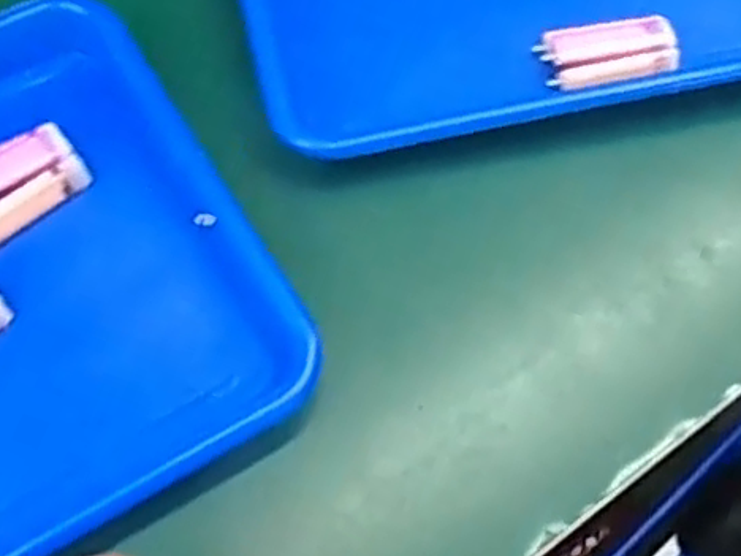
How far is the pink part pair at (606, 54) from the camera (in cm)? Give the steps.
Edge pixels: (541, 63), (677, 37)
Physical span ≈ 7.2 cm
Span in the image = √((677 − 541)² + (63 − 37)²) = 138 px
Focal length ≈ 960 px
Distance from the camera = focal length × physical span / span in the image = 960 × 7.2 / 138 = 50.1 cm
